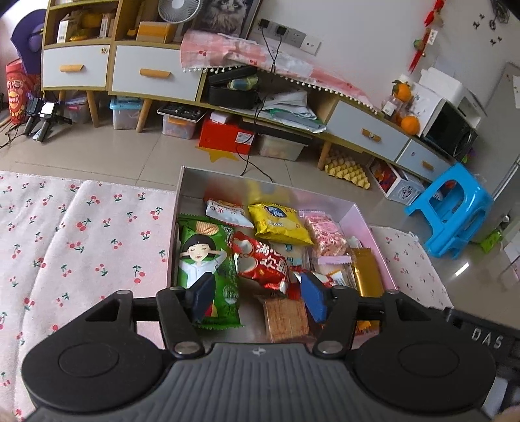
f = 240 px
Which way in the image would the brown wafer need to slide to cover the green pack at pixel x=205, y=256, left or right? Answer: left
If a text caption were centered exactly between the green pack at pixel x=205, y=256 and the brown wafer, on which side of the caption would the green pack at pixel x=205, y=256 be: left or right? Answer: left
